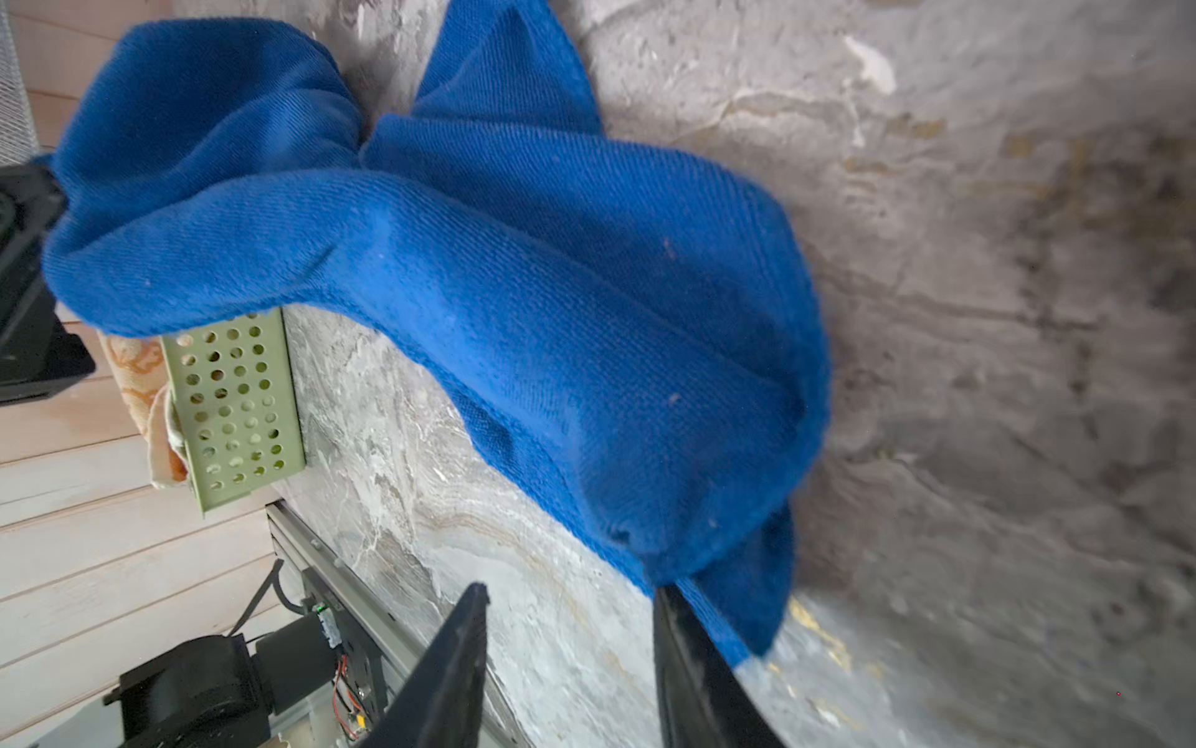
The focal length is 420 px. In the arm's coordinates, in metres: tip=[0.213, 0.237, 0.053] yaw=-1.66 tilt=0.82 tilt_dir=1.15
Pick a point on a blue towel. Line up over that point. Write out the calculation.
Blue towel: at (583, 273)
Going straight down, the gripper lands at: (665, 526)
Offset right in the picture ≈ -0.008 m
Offset up in the picture ≈ 0.069 m
Picture right, in the arm's axes = (cos(yaw), sin(yaw)) = (cos(-1.66), sin(-1.66)) = (-0.089, -0.996)
Picture up, in the arm's axes = (-sin(yaw), cos(yaw)) = (0.996, -0.089)
Move = offset right × picture right + offset up × picture up = -0.008 × (-0.089, -0.996) + 0.069 × (0.996, -0.089) = (0.069, 0.002) m
Goal = tip + move = (0.213, 0.237) + (0.069, 0.002) = (0.282, 0.239) m
Distance to move = √(0.069² + 0.002²) = 0.069 m
Lined up before the move (within 0.02 m)? 0.069 ≥ 0.02, so no
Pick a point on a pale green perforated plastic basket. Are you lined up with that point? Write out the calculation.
Pale green perforated plastic basket: at (226, 362)
Going straight down, the gripper lands at: (665, 526)
Offset right in the picture ≈ -0.386 m
Offset up in the picture ≈ -0.004 m
Picture right, in the arm's axes = (cos(yaw), sin(yaw)) = (cos(-1.66), sin(-1.66)) = (-0.089, -0.996)
Picture up, in the arm's axes = (-sin(yaw), cos(yaw)) = (0.996, -0.089)
Move = offset right × picture right + offset up × picture up = -0.386 × (-0.089, -0.996) + (-0.004) × (0.996, -0.089) = (0.030, 0.385) m
Goal = tip + move = (0.213, 0.237) + (0.030, 0.385) = (0.243, 0.622) m
Distance to move = √(0.030² + 0.385²) = 0.386 m
Lined up (within 0.02 m)? 0.386 ≥ 0.02, so no
